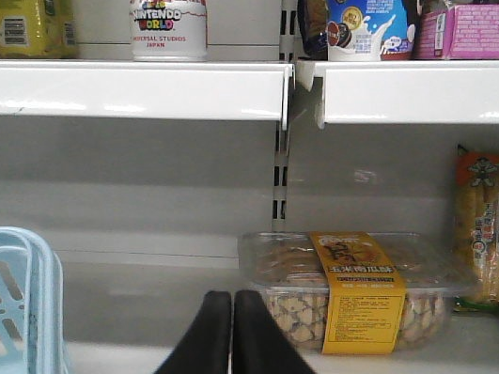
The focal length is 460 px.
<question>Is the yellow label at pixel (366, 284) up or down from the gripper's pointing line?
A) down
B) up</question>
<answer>A</answer>
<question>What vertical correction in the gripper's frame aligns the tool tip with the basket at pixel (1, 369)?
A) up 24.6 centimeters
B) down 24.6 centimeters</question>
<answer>B</answer>
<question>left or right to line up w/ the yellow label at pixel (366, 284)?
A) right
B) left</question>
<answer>A</answer>
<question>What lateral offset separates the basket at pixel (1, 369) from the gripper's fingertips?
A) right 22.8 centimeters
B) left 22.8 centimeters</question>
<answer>B</answer>
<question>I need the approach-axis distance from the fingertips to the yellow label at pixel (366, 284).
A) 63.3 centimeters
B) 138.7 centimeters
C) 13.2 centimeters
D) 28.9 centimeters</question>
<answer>D</answer>
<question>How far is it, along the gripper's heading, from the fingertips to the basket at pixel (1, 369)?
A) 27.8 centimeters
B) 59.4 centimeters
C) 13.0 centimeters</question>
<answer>A</answer>
